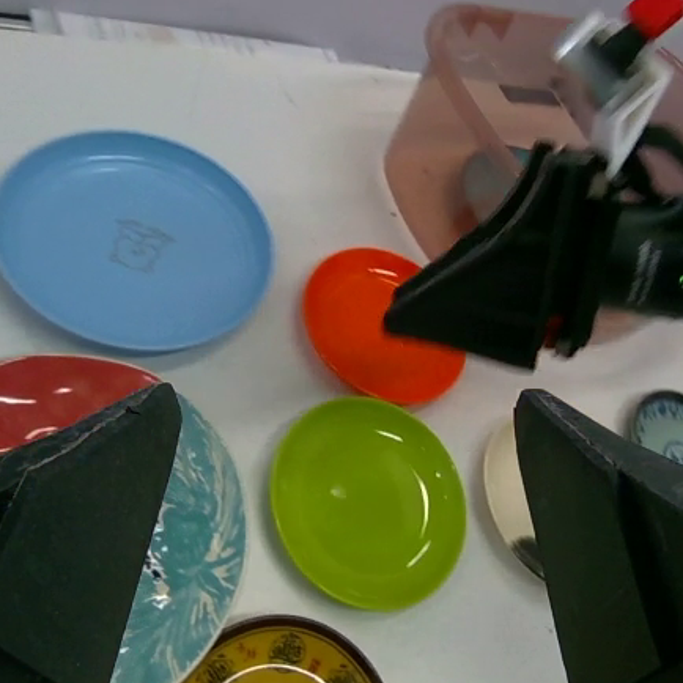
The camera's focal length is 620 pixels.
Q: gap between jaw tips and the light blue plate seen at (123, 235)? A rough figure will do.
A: roughly 38 cm
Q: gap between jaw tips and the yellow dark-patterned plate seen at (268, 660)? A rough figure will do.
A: roughly 29 cm
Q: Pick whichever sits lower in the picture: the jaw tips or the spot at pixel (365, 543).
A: the spot at pixel (365, 543)
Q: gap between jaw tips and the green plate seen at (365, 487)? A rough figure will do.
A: roughly 31 cm
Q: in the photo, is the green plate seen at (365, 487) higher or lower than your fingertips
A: lower
